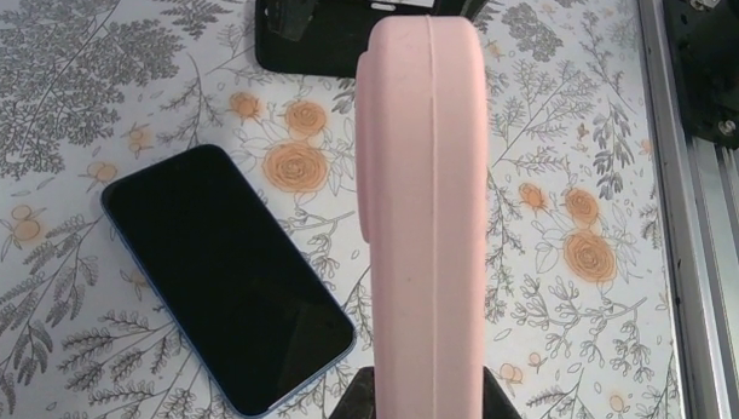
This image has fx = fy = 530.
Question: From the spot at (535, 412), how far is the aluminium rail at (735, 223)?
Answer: It comes to 246 millimeters.

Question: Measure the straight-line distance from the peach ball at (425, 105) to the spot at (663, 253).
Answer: I don't see any peach ball in this image.

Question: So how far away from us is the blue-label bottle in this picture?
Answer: I can't tell, because I don't see any blue-label bottle.

